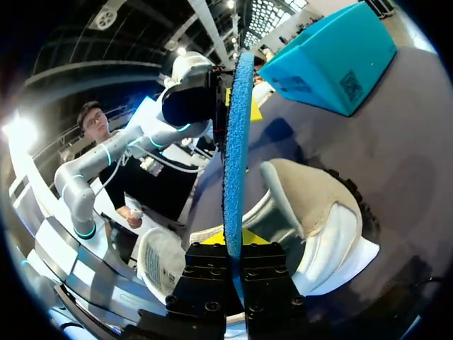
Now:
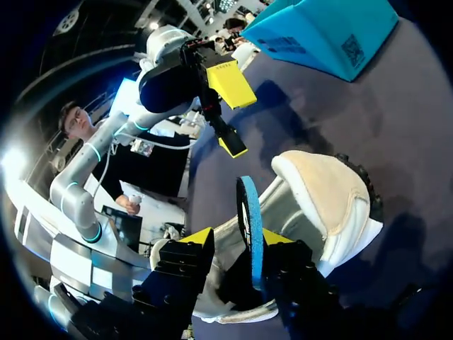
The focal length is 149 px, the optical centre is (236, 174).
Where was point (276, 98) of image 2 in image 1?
[284, 133]
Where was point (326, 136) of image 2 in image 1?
[325, 162]
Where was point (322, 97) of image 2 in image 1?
[324, 131]
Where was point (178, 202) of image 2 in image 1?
[177, 230]
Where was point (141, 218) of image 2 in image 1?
[137, 236]
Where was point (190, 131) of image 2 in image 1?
[200, 163]
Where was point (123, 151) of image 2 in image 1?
[133, 165]
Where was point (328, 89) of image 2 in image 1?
[329, 124]
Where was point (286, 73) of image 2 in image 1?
[295, 111]
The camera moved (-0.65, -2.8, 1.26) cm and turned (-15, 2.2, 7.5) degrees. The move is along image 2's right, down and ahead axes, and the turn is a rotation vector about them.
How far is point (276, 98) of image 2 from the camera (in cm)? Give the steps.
Same point in image 1: (284, 133)
Lens distortion: too large to triangulate
Estimated depth ≈ 30.4 cm
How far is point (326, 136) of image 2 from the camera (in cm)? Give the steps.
Same point in image 1: (325, 162)
Lens distortion: too large to triangulate
Estimated depth ≈ 17.5 cm
